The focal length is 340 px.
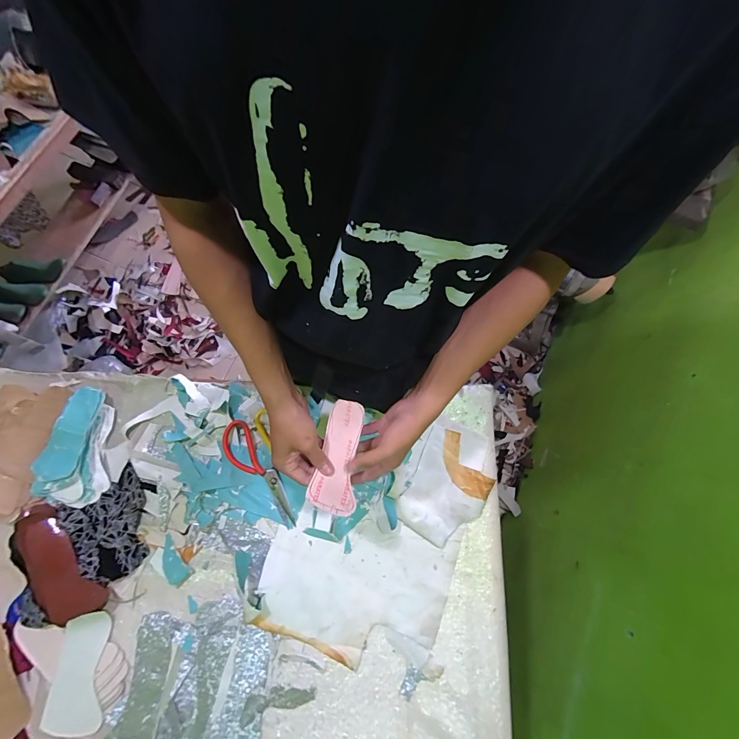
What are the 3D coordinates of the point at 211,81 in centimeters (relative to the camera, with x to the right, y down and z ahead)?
(-8.5, -15.6, 18.5)

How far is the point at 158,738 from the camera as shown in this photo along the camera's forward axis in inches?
19.82

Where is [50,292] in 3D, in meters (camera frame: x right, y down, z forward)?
(-1.162, -0.279, 1.244)

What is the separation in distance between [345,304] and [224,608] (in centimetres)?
55.4

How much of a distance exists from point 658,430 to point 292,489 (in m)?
0.779

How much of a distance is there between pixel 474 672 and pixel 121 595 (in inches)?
23.16

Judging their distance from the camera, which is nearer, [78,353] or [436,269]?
[436,269]

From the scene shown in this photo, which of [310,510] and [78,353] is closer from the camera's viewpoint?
[310,510]

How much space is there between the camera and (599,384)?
1037 mm

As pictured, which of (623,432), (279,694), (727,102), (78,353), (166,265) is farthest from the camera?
(166,265)

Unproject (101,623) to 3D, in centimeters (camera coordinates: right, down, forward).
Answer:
(-42.5, 40.3, 54.2)

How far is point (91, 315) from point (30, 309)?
21.5cm

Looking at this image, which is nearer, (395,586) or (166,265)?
(395,586)

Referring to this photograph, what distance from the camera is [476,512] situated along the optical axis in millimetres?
603

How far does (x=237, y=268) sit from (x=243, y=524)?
442 mm

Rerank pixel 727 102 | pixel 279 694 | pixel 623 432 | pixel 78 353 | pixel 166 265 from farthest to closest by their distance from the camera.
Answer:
pixel 166 265
pixel 78 353
pixel 623 432
pixel 279 694
pixel 727 102

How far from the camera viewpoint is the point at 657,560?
0.615 metres

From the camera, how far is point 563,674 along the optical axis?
70.1 cm

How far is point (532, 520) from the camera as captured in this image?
3.431 feet

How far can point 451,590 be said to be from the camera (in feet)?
1.919

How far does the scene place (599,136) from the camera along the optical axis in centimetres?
19.2

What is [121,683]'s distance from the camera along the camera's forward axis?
1.721 ft

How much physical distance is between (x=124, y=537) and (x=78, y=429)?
203 mm
